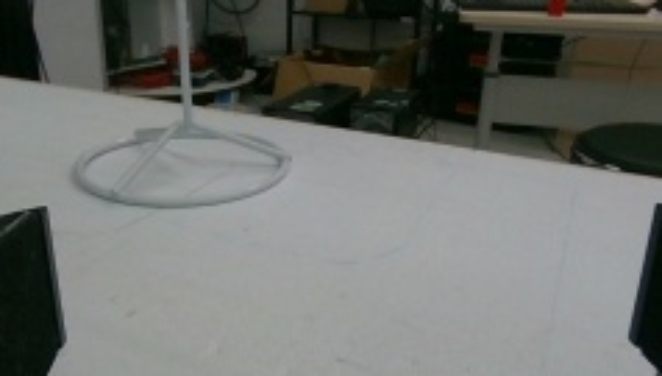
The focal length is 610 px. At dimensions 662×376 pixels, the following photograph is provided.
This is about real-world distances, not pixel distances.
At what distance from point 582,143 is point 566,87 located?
72.7 centimetres

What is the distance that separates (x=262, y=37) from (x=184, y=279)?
11.367 feet

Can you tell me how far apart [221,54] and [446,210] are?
3175 mm

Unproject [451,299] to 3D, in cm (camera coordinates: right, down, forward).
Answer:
(5.0, 4.7, 25.6)

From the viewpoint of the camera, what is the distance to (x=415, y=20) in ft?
9.890

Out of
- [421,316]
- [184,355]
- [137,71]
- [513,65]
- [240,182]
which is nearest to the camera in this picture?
[184,355]

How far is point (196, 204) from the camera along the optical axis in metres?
0.331

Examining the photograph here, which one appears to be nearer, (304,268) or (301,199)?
(304,268)

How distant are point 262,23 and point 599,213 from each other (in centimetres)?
338.6

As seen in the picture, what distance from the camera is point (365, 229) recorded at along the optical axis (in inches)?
12.42

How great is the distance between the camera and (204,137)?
44.0 centimetres

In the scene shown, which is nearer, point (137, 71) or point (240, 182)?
point (240, 182)

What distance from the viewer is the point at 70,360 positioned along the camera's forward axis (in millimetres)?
203

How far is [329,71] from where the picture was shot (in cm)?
268.4

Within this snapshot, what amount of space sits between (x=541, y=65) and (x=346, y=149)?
6.979ft

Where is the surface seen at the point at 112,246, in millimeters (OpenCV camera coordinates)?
(-106, 28, 283)

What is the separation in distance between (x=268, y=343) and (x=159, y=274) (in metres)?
0.070

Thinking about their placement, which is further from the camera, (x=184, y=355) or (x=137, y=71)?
(x=137, y=71)

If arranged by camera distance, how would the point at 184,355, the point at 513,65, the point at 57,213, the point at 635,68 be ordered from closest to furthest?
the point at 184,355, the point at 57,213, the point at 635,68, the point at 513,65

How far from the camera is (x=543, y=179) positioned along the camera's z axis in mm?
395

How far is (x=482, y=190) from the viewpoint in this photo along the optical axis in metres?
0.374

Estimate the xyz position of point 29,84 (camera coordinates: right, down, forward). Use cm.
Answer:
(-30.7, -10.5, 59.1)

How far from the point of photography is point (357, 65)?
2762 millimetres
